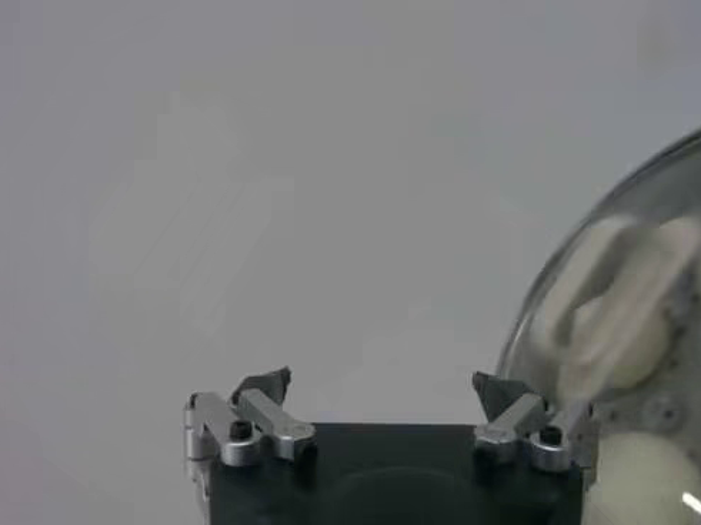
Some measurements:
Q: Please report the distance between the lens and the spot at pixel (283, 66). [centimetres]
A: Depth: 51.8 cm.
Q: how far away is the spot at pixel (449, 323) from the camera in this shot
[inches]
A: Its depth is about 23.0 in.
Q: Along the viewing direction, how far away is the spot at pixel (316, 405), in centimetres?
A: Somewhere near 59.6 cm.
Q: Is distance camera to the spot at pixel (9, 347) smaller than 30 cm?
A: No.
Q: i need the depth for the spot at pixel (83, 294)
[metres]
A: 0.556 m, roughly.
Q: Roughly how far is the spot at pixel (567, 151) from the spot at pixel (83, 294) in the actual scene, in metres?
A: Just about 0.595 m.
